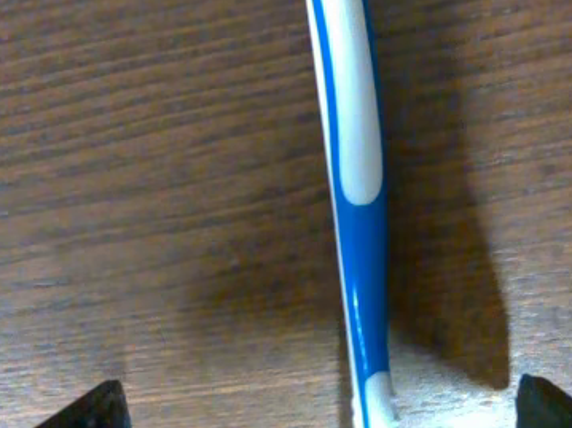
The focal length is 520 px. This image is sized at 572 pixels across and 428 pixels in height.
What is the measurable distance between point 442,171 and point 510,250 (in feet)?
0.067

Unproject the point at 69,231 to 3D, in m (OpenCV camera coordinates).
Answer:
(-0.042, 0.004, 0.103)

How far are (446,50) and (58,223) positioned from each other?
0.081m

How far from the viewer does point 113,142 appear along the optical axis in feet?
0.328

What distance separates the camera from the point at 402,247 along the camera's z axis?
0.098 meters

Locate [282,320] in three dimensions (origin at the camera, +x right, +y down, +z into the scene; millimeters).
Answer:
(0, 21, 102)

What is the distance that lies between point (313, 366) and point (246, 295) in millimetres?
20

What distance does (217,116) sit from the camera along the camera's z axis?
97 mm

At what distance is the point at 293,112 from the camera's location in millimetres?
96

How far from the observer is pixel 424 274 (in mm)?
98

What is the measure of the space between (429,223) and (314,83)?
34mm

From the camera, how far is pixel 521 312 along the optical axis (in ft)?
0.322

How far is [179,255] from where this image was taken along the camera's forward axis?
10.2cm

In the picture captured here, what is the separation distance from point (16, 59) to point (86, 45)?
0.014m

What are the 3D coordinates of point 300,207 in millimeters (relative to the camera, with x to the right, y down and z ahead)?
(3, -1, 98)

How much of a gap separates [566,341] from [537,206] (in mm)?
28

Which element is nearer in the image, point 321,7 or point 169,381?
point 321,7

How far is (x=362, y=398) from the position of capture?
0.301ft

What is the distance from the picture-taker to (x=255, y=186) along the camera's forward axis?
0.323 ft
